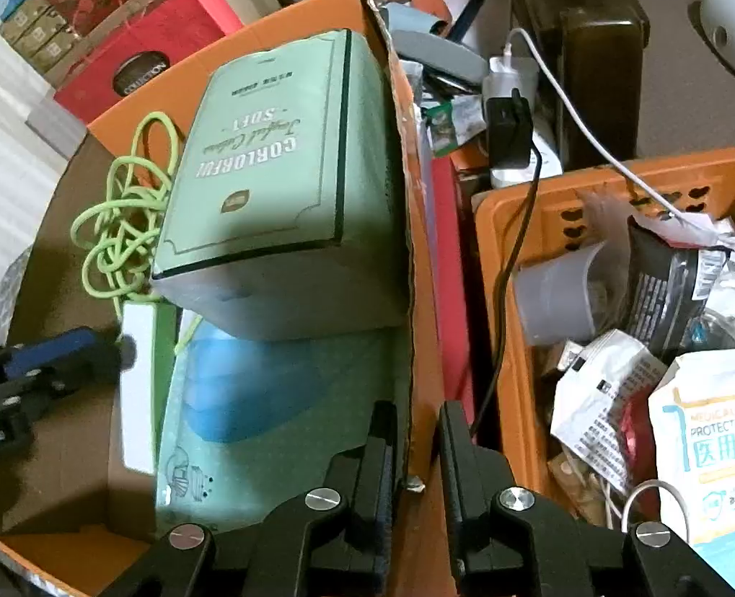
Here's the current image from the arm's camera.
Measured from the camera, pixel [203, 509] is 19 centimetres away.
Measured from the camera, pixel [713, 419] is 18 centimetres away.
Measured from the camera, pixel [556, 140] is 41 centimetres away.
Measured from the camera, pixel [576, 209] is 29 centimetres away.
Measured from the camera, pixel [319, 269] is 15 centimetres away.
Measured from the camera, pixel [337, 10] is 22 centimetres away.
